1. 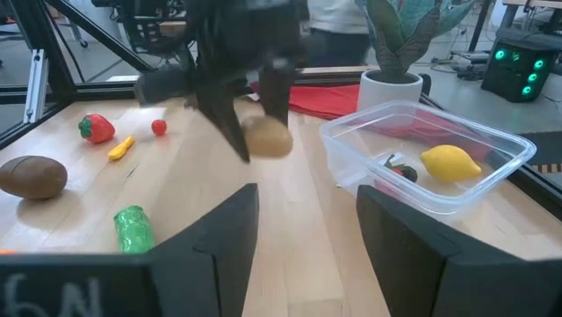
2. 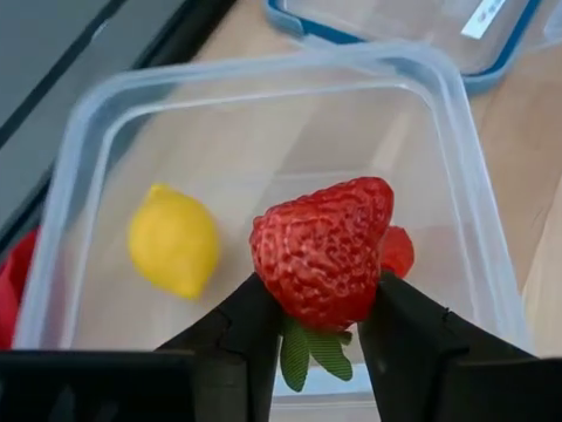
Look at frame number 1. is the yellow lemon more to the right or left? Right.
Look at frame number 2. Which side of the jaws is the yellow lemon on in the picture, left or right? Left.
